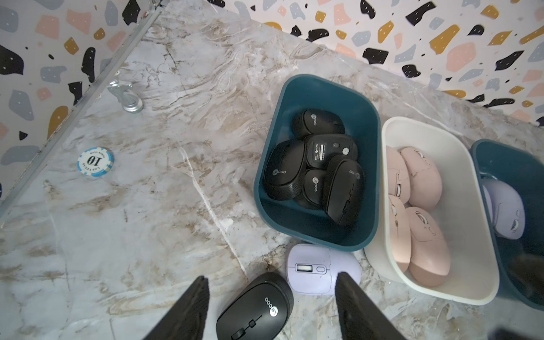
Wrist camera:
estimated depth of the spot at (x=478, y=191) - 288 mm
camera range to the spot at (x=88, y=50) - 343 mm
sensor-to-spot at (x=153, y=203) distance - 266 mm
straight-line distance the spot at (x=104, y=17) to the spot at (x=88, y=50) - 69 mm
the spot at (x=140, y=272) distance from lens - 236 mm
distance camera to the spot at (x=247, y=51) - 398 mm
depth order the spot at (x=104, y=17) vs the spot at (x=438, y=304) - farther - the spot at (x=104, y=17)
straight-line distance the spot at (x=140, y=272) to the spot at (x=478, y=191) - 488 mm
